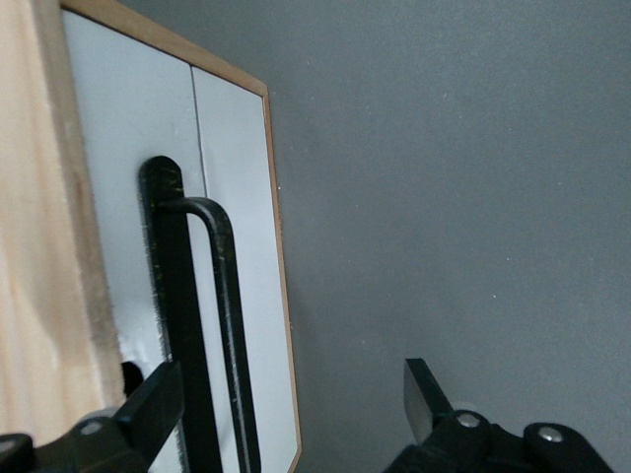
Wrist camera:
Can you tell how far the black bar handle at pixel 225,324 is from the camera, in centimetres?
Around 18.7 centimetres.
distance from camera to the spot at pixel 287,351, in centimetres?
I'd say 35.0 centimetres.
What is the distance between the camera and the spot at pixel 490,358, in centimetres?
I'd say 31.7 centimetres.
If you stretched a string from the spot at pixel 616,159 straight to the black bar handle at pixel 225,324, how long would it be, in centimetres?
approx 29.1 centimetres
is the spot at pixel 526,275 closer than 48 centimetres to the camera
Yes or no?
Yes.
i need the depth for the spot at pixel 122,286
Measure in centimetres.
16.2 centimetres from the camera.
